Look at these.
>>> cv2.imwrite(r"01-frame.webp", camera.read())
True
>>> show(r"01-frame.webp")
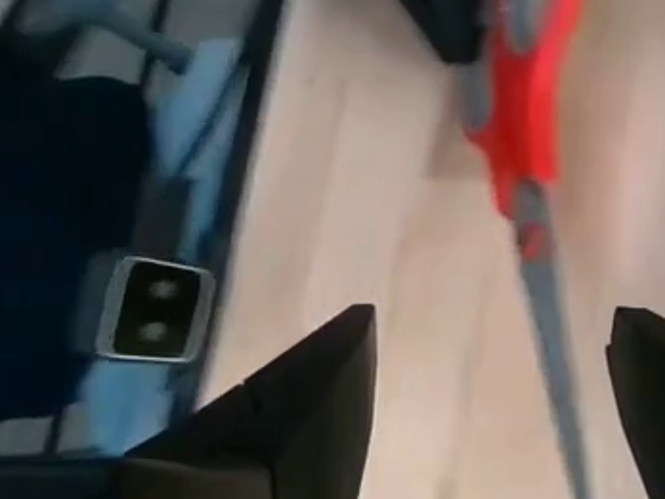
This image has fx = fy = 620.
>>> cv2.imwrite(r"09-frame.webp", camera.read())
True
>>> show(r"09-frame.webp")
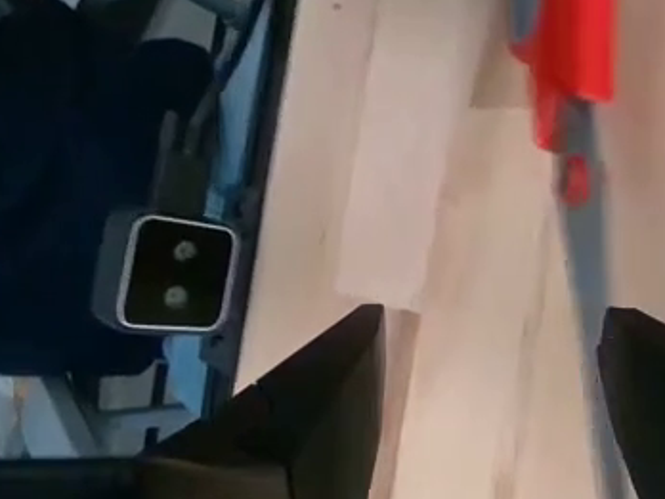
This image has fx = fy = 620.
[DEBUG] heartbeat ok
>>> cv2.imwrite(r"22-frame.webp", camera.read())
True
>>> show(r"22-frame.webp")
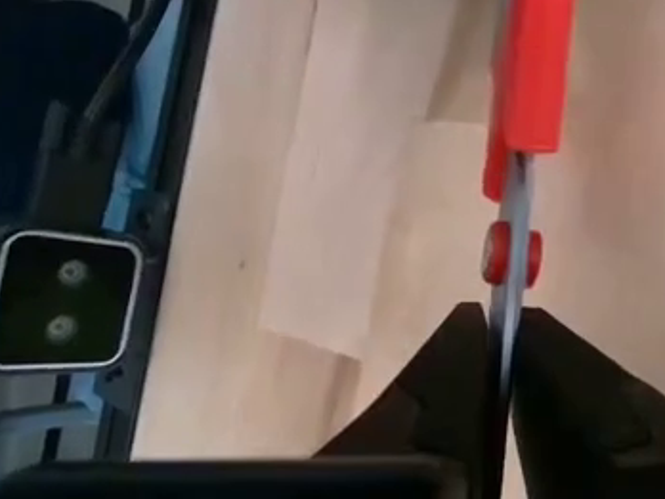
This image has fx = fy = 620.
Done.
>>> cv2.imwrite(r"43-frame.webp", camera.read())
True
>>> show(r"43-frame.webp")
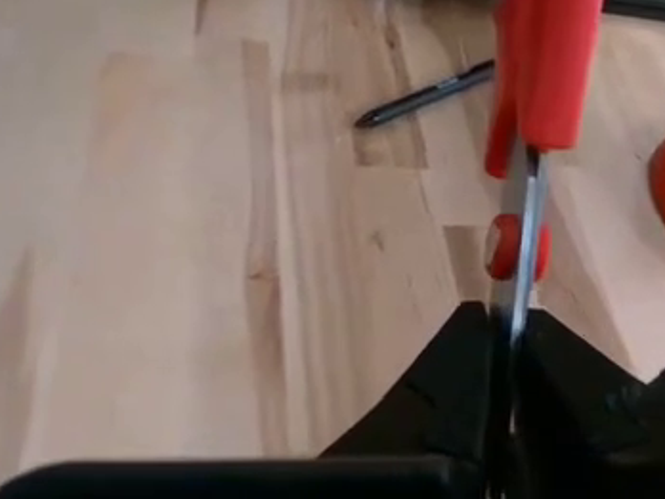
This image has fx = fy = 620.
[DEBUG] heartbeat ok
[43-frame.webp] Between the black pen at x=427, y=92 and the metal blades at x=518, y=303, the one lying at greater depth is the black pen.
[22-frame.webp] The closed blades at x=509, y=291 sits 94 millimeters from the camera.
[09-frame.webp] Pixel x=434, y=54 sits 212 millimeters from the camera.
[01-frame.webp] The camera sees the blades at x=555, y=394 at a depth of 200 millimeters.
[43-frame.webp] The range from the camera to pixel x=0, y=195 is 306 millimeters.
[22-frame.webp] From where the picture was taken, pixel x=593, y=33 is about 140 millimeters away.
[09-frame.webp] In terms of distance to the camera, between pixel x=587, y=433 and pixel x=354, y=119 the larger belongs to pixel x=354, y=119.
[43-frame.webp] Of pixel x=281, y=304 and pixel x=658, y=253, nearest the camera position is pixel x=281, y=304.
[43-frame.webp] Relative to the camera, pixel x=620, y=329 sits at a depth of 313 millimeters.
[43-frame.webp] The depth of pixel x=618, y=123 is 407 millimeters.
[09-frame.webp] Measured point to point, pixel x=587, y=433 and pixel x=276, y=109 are 185 millimeters apart.
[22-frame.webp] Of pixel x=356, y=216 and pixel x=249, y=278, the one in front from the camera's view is pixel x=356, y=216.
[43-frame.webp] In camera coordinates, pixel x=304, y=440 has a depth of 263 millimeters.
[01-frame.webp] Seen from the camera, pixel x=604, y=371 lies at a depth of 191 millimeters.
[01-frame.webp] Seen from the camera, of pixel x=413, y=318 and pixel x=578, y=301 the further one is pixel x=413, y=318.
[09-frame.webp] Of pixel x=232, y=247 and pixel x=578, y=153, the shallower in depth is pixel x=578, y=153.
